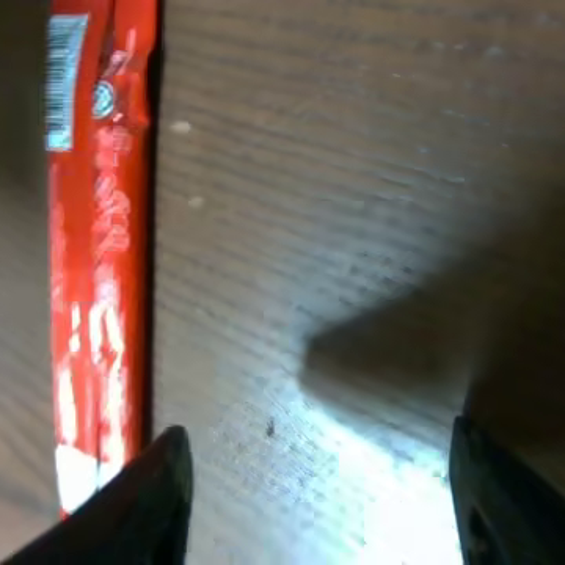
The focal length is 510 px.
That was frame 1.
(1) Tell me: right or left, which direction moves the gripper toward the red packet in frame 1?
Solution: left
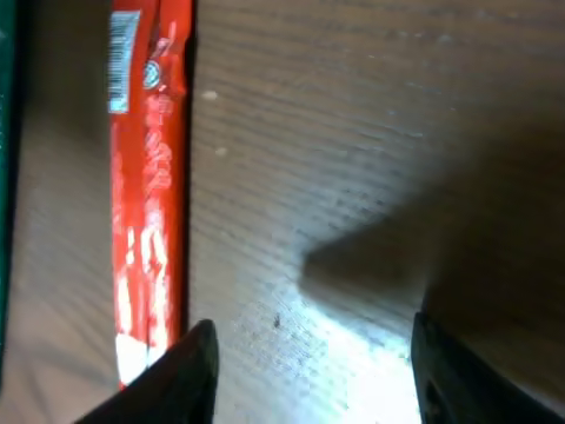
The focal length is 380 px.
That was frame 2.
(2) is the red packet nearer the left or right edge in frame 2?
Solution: left
